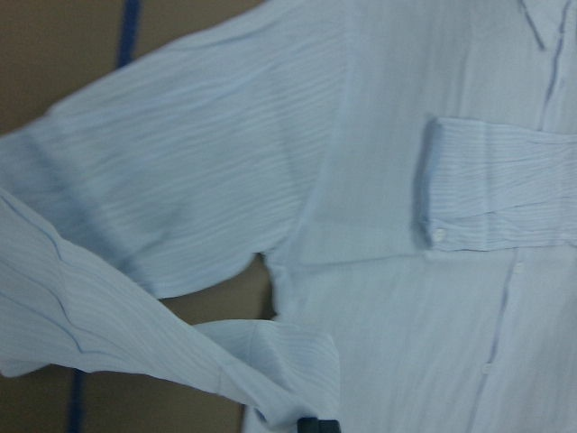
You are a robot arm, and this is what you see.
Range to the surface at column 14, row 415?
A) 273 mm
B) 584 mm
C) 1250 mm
A) 273 mm
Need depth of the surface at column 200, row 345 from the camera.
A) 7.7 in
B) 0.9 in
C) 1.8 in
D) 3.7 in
A) 7.7 in
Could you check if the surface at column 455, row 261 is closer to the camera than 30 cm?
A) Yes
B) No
B) No
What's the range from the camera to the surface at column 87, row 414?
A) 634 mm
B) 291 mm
B) 291 mm
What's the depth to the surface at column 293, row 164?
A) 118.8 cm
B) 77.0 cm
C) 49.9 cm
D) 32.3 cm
D) 32.3 cm
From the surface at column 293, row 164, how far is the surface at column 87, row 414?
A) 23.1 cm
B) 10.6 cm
A) 23.1 cm
